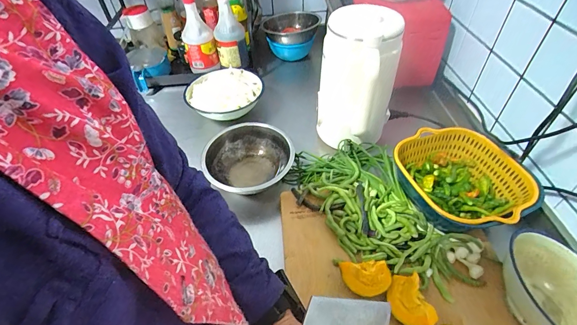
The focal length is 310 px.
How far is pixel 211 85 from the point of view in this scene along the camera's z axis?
2.587 ft

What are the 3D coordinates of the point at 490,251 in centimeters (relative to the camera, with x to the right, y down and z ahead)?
(34.2, 15.1, 52.2)

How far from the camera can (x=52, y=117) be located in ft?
0.523

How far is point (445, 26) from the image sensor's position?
27.74 inches

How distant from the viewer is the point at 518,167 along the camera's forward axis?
539 mm

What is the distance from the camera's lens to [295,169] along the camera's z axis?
669mm

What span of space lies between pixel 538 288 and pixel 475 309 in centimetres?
11.0

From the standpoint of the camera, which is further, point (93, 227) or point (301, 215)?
point (301, 215)

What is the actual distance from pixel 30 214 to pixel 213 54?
84.4 cm

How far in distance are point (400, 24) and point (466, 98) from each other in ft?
1.045

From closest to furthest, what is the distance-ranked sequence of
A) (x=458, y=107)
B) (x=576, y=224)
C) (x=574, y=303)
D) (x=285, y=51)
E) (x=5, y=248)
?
(x=5, y=248)
(x=574, y=303)
(x=576, y=224)
(x=458, y=107)
(x=285, y=51)

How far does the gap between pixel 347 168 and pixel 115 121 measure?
0.489m

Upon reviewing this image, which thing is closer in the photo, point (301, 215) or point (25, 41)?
point (25, 41)

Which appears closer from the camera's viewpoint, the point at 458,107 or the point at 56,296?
the point at 56,296

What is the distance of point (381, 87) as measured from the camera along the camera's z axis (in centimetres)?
61.1

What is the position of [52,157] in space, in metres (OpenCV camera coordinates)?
(-0.126, -0.003, 0.164)

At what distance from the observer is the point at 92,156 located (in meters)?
0.180

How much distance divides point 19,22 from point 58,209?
0.339ft

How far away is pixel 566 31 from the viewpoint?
1.660 ft

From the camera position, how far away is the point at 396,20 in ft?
1.858

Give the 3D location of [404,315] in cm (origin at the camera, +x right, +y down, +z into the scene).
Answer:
(15.9, 20.9, 42.0)

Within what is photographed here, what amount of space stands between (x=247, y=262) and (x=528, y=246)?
1.389ft

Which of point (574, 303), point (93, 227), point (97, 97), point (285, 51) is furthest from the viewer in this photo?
point (285, 51)
